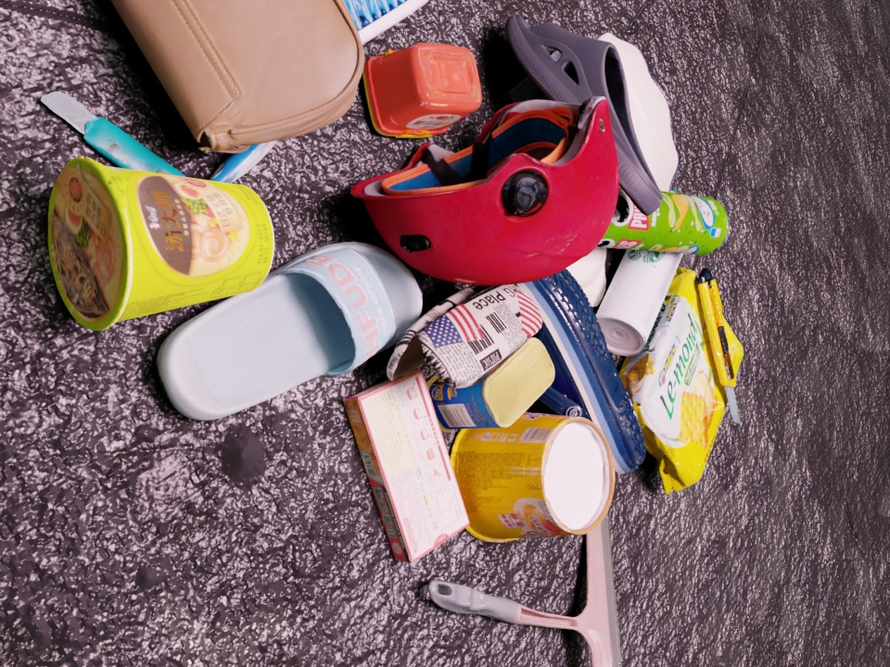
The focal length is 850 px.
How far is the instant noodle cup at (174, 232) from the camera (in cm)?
59.2
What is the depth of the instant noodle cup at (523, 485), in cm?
82.1
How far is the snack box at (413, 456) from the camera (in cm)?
76.5
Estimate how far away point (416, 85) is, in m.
0.749
